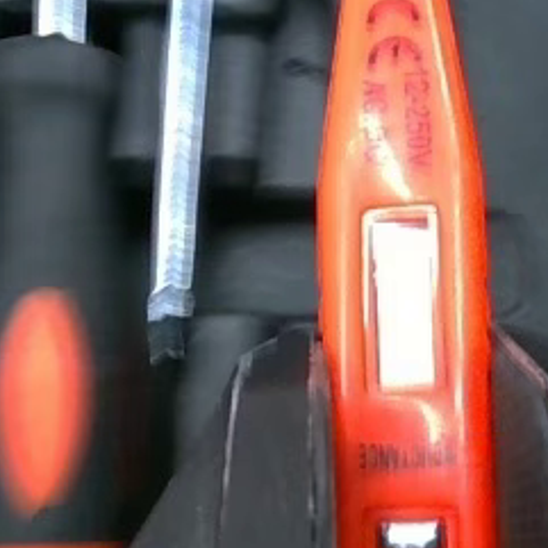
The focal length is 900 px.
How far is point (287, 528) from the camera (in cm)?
6.3
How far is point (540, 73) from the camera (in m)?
0.17
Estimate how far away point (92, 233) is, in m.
0.15
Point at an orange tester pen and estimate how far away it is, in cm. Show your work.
Location: (405, 374)
Endpoints: (322, 315), (488, 307)
Apparent span = √((488 - 322)² + (315 - 307)²) = 166 px
Real span ≈ 1.7 cm
Distance = focal length · real span / apparent span = 900 · 1.7 / 166 = 9.2 cm
